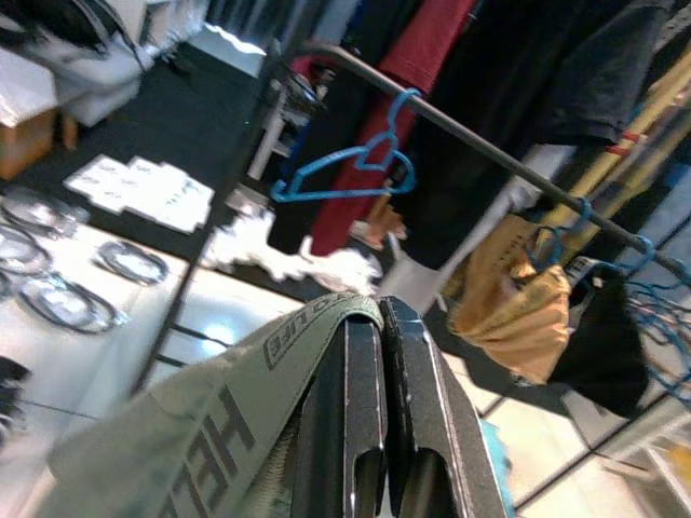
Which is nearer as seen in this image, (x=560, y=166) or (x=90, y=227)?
(x=560, y=166)

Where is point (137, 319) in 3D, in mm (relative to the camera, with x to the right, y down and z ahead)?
(-519, 157, 1076)

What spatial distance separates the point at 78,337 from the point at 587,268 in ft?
3.541

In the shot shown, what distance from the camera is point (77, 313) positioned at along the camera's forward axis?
1.006 m

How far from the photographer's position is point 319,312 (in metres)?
0.100

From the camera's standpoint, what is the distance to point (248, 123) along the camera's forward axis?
0.586 m

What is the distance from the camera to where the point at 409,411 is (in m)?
0.071

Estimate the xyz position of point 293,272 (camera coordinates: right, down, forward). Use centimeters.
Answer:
(-18.0, 5.2, 145.1)

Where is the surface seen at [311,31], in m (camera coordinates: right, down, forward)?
(-0.044, -0.279, 0.539)

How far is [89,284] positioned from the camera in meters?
1.079

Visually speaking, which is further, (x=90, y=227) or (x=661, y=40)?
(x=90, y=227)

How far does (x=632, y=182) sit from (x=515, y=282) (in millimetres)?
277

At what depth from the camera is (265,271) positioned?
56.69 inches

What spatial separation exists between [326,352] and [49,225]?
1309mm

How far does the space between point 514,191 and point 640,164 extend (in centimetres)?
21.4

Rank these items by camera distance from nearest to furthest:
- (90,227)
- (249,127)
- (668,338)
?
(249,127), (668,338), (90,227)

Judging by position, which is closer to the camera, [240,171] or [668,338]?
[240,171]

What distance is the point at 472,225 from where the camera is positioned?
2.800 ft

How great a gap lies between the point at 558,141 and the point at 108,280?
1.079 metres

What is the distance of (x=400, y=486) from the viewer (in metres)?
0.067

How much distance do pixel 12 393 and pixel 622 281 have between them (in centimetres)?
115.0

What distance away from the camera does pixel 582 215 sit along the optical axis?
0.712 m

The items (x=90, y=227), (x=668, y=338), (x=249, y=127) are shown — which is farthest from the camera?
(x=90, y=227)
